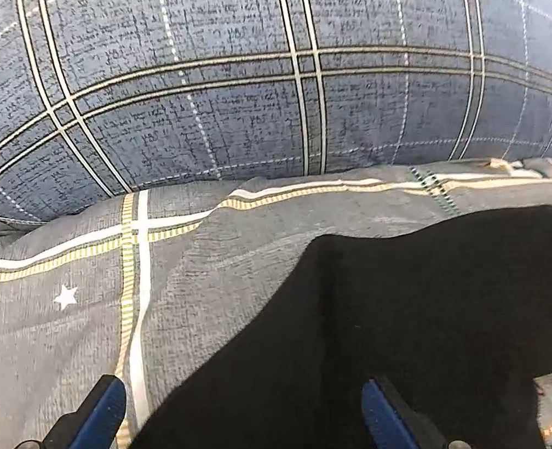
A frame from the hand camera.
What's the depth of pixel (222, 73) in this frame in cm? 19.1 cm
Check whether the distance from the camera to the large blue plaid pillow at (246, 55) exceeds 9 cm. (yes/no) Yes
